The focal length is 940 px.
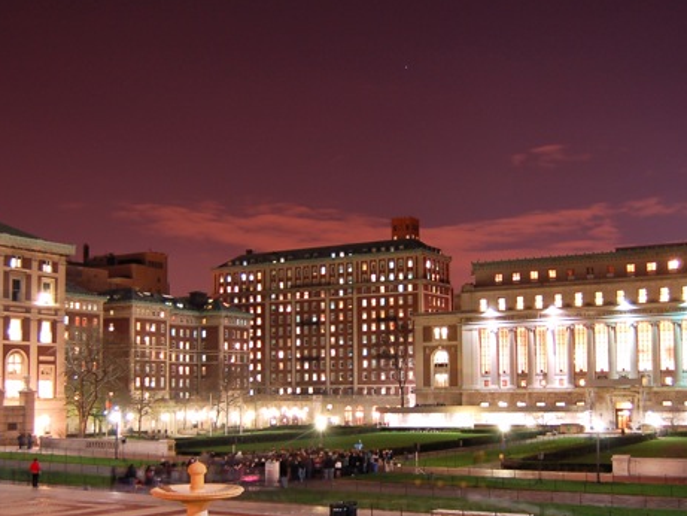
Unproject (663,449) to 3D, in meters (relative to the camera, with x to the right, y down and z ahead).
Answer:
(23.97, 14.32, 68.93)

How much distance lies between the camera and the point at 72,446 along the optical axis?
7442 cm

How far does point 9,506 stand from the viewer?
40499 mm

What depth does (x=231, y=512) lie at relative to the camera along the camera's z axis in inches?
1508

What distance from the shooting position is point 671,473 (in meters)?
52.7

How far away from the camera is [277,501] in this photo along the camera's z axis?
42.0 m

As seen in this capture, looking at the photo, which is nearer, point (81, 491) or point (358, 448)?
point (81, 491)

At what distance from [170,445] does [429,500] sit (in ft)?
124

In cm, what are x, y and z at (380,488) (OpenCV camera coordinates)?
(189, 1170, 4706)

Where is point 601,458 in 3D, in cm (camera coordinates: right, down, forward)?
(1663, 1293, 5950)

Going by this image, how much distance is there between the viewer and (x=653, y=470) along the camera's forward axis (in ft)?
175

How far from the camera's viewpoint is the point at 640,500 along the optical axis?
1600 inches

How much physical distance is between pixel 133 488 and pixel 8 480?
345 inches

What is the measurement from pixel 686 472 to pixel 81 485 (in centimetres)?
3372

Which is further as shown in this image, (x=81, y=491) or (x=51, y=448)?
(x=51, y=448)

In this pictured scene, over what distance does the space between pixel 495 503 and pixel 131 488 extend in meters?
19.7

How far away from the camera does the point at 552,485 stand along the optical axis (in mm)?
46378

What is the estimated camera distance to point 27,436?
7856 centimetres

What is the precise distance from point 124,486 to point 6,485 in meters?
6.66

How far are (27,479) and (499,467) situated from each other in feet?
90.0
